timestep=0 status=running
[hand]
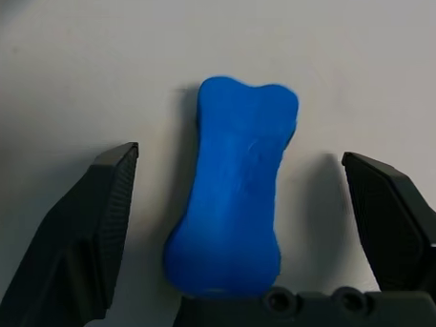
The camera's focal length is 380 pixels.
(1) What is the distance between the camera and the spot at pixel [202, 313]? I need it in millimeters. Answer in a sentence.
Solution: The camera is separated from the spot at pixel [202, 313] by 63 mm.
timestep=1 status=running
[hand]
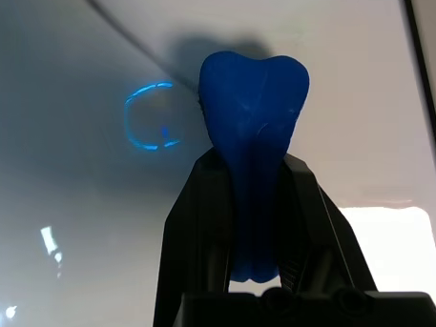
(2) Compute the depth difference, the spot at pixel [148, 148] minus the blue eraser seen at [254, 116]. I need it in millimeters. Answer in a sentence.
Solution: Seen from the camera, the spot at pixel [148, 148] lies further off than the blue eraser seen at [254, 116] by about 36 mm.
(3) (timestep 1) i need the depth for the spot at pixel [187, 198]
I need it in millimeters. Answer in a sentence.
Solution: The camera is separated from the spot at pixel [187, 198] by 101 mm.
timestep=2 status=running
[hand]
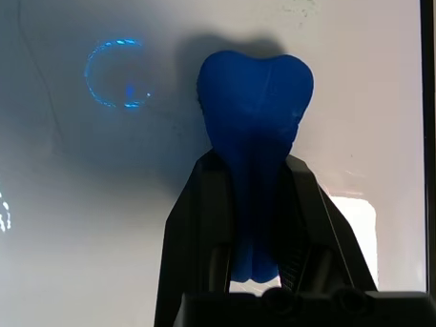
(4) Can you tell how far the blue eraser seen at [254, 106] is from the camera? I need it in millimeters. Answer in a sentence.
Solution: Along the camera's viewing axis, the blue eraser seen at [254, 106] is 116 mm out.
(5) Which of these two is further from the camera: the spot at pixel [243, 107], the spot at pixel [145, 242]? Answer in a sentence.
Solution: Looking at the spot at pixel [243, 107] and the spot at pixel [145, 242], the one further back is the spot at pixel [145, 242].
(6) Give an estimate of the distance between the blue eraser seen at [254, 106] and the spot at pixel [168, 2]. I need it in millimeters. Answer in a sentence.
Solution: The distance separating the blue eraser seen at [254, 106] and the spot at pixel [168, 2] is roughly 50 mm.
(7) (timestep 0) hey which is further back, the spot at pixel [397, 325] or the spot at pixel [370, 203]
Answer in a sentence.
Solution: Of the spot at pixel [397, 325] and the spot at pixel [370, 203], the one sitting further away is the spot at pixel [370, 203].
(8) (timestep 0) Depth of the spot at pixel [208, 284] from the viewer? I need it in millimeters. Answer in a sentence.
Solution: The camera sees the spot at pixel [208, 284] at a depth of 118 mm.
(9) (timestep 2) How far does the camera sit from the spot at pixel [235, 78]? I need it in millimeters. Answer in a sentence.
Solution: The scene depth at the spot at pixel [235, 78] is 116 mm.
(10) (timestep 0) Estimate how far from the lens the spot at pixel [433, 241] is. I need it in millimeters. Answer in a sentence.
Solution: In camera coordinates, the spot at pixel [433, 241] has a depth of 83 mm.
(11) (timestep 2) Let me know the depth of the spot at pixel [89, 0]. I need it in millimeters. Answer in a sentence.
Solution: From where the picture was taken, the spot at pixel [89, 0] is about 122 mm away.
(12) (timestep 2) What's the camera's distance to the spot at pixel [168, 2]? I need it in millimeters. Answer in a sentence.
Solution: The spot at pixel [168, 2] lies at roughly 129 mm from the camera.
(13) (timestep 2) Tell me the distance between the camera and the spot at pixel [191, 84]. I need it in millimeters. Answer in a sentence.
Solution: As far as I can tell, the spot at pixel [191, 84] is 141 mm from the camera.
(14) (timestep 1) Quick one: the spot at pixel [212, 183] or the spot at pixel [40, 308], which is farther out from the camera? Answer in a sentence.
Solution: Of the pair the spot at pixel [40, 308] and the spot at pixel [212, 183], the one farther out is the spot at pixel [40, 308].
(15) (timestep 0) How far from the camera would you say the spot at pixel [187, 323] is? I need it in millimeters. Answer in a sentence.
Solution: The photo places the spot at pixel [187, 323] at a depth of 62 mm.
